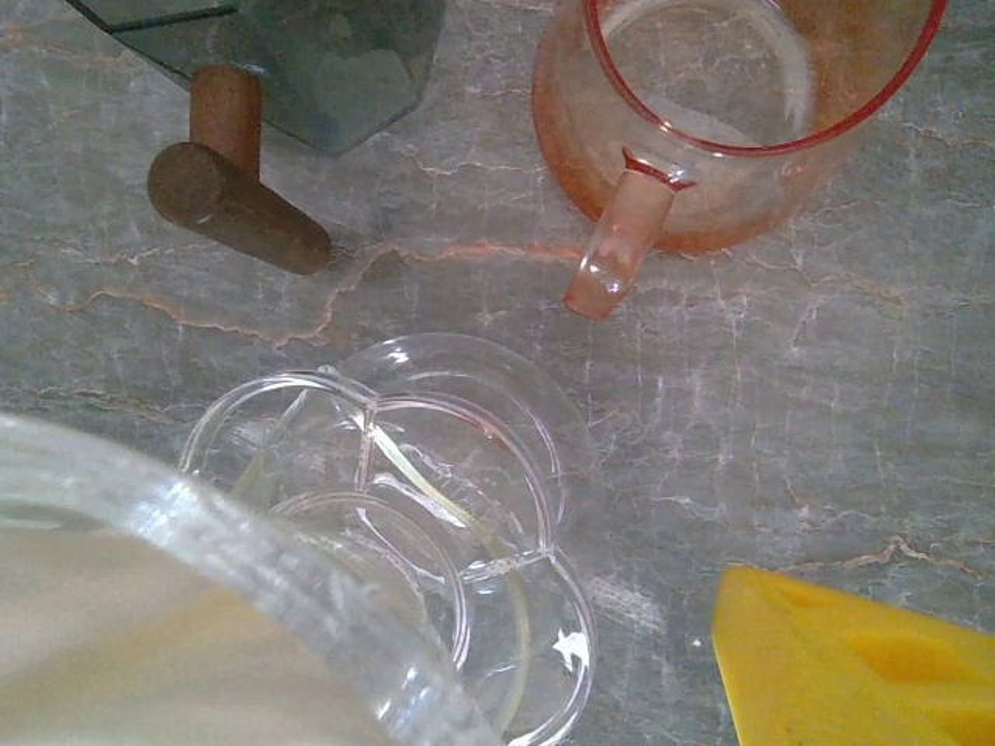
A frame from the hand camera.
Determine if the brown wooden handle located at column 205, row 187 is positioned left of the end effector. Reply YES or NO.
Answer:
YES
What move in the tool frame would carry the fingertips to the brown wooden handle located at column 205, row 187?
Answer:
0.068 m left; 0.049 m up; 0.072 m forward
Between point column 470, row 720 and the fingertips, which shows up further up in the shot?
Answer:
the fingertips
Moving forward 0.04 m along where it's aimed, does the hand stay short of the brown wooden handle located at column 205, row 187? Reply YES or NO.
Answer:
YES
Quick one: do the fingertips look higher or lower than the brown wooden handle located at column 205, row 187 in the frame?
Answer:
lower
